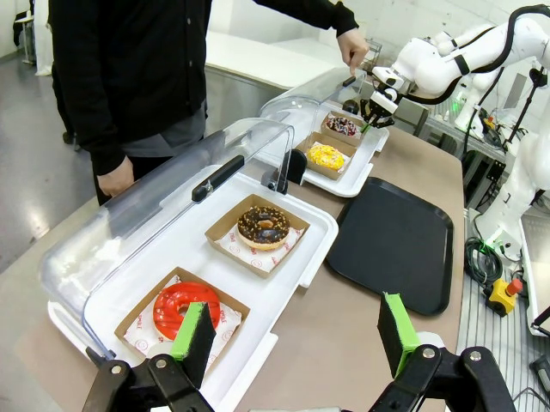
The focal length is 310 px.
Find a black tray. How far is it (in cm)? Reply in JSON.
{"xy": [392, 246], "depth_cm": 60.8}
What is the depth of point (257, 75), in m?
1.184
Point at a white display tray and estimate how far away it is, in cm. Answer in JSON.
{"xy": [182, 246], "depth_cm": 50.8}
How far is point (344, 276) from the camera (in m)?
0.527
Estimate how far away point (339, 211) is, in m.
0.656
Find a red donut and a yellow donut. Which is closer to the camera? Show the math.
Red donut: at (178, 295), depth ≈ 41.1 cm
Yellow donut: at (323, 154), depth ≈ 74.2 cm
Compare the depths: 41.1 < 74.2
Answer: red donut
